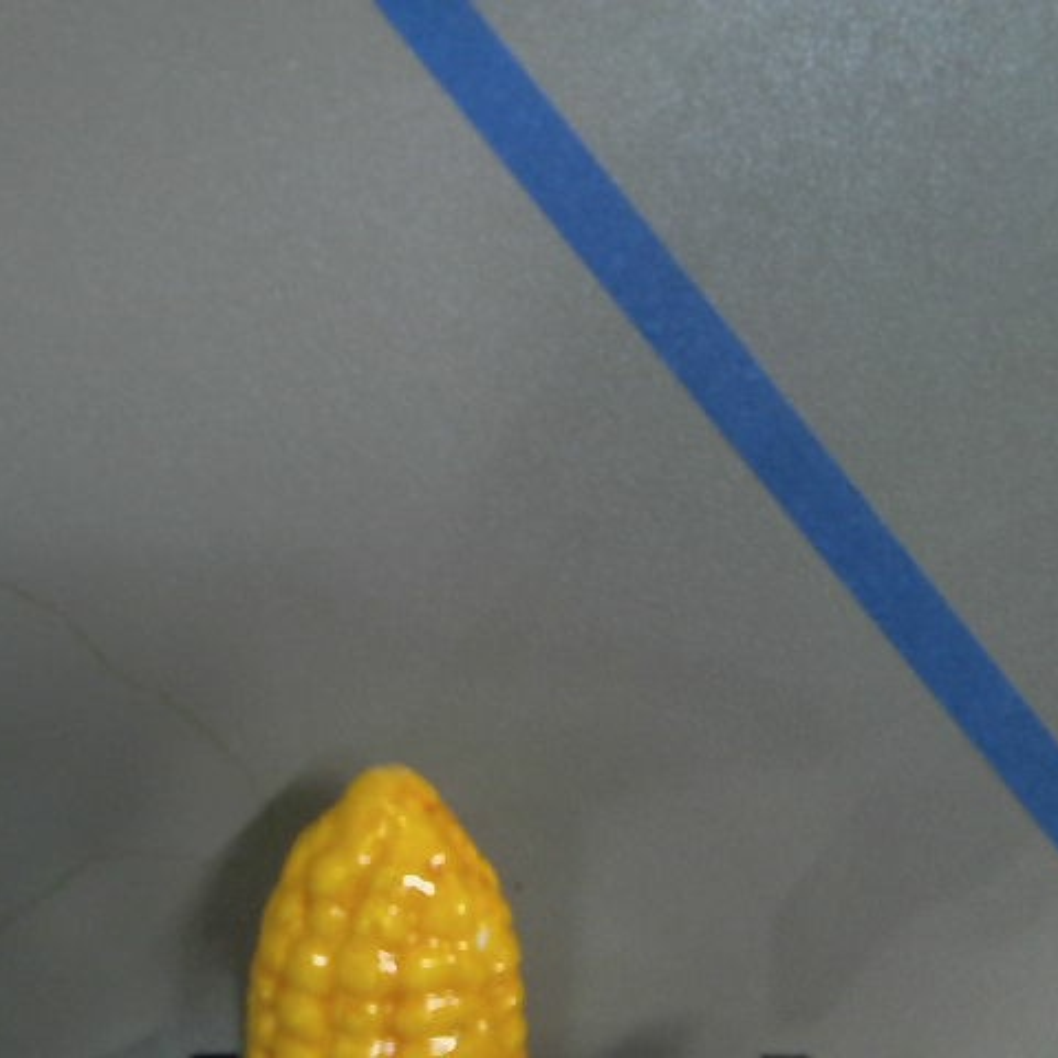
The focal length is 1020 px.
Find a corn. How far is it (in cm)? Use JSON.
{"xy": [389, 946], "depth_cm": 12.7}
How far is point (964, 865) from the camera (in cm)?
15.8
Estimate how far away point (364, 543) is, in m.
0.145
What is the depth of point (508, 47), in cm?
13.6
